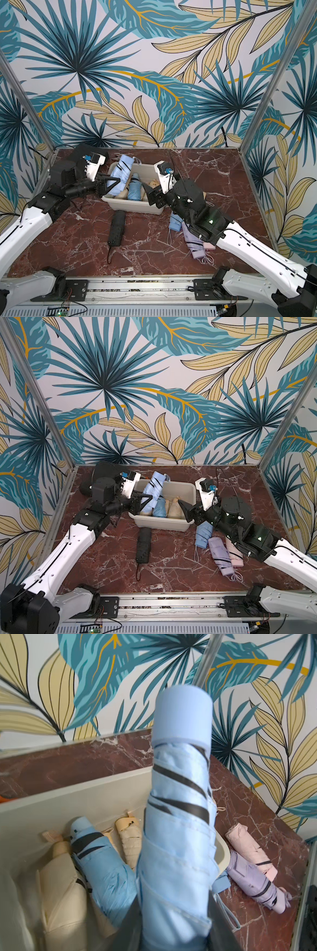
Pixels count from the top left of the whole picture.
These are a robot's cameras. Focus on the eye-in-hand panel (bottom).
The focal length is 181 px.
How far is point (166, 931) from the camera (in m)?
0.06
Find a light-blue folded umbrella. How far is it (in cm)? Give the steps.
Location: (177, 815)
Edge pixels: (144, 820), (215, 820)
Apparent span = 215 - 144 = 71 px
Real span ≈ 2.9 cm
Depth = focal length × real span / apparent span = 181 × 2.9 / 71 = 7.4 cm
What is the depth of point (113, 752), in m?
0.55
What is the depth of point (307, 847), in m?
0.65
